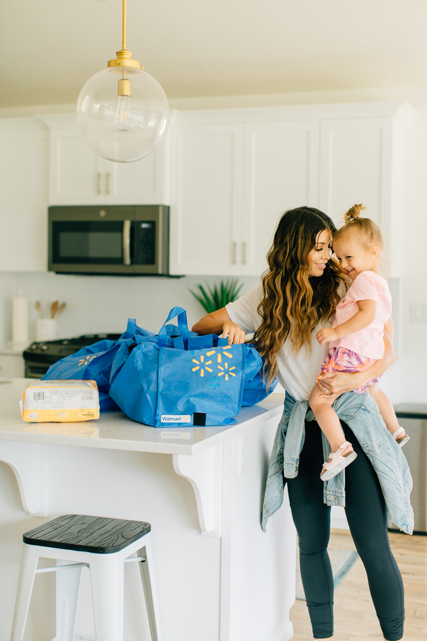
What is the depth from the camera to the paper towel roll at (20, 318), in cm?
413.7
